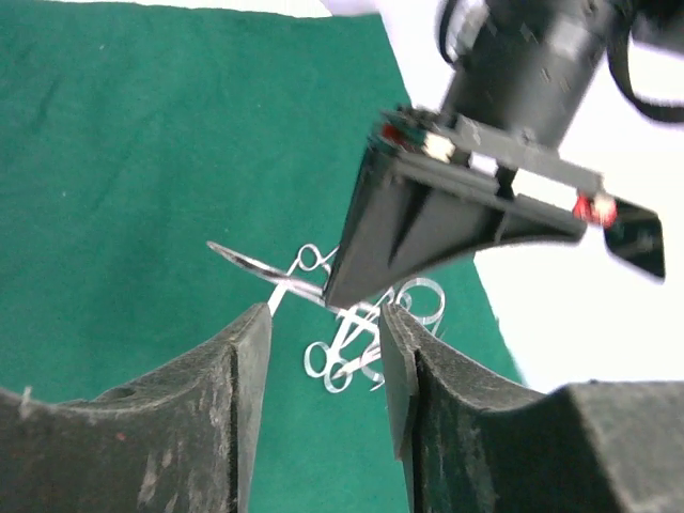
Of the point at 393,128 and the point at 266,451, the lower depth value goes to the point at 393,128.
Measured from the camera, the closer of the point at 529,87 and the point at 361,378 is the point at 529,87.
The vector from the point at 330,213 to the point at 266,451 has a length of 23 centimetres.
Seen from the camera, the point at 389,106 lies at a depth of 56 centimetres.
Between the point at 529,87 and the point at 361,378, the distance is 32 centimetres.
